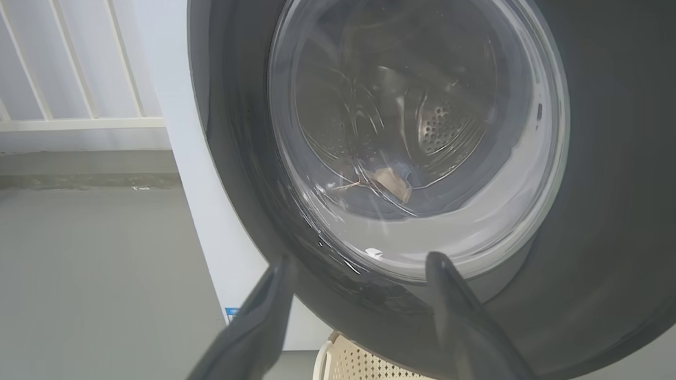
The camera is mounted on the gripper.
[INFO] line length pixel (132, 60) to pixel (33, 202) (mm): 656
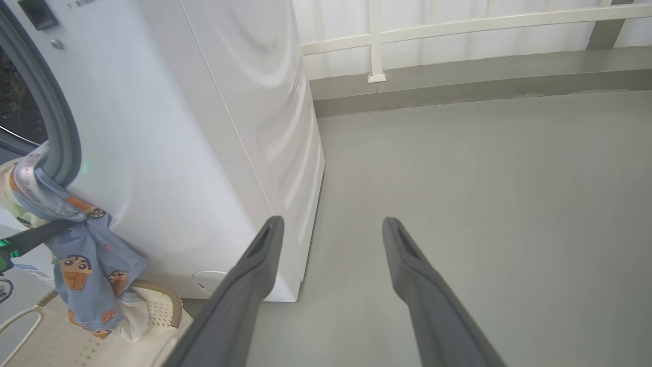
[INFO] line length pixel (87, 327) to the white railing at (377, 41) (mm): 1157
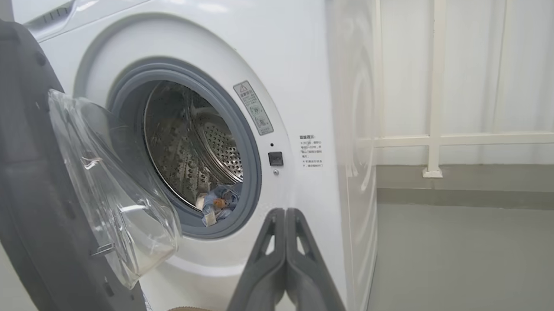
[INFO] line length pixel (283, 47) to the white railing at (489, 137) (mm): 1114
